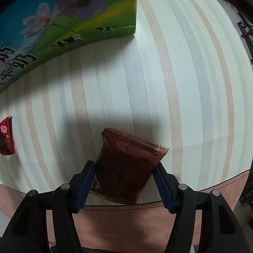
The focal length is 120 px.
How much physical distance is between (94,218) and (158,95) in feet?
0.578

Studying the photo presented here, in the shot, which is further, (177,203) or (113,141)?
(113,141)

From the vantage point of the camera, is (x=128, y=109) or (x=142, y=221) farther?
(x=142, y=221)

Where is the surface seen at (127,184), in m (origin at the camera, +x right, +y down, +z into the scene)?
(0.001, 0.051, 0.097)

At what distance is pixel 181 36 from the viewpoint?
87 mm

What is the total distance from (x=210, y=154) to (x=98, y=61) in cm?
14.6

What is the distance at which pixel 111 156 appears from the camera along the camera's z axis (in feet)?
0.317

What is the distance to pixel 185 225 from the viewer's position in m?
0.036

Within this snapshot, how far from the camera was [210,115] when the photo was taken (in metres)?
0.098

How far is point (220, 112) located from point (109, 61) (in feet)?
0.393

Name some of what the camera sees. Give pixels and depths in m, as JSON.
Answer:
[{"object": "dark brown packet", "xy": [126, 167], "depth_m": 0.096}, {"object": "striped tabletop", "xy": [163, 78], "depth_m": 0.095}]

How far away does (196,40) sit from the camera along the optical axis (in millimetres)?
86

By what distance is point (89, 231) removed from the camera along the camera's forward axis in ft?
0.451

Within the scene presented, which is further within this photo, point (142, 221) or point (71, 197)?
point (142, 221)

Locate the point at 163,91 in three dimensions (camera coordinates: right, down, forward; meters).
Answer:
(0.031, -0.030, 0.097)

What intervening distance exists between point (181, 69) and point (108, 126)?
0.086 meters

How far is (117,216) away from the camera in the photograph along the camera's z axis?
0.125 meters

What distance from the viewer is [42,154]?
4.52 inches
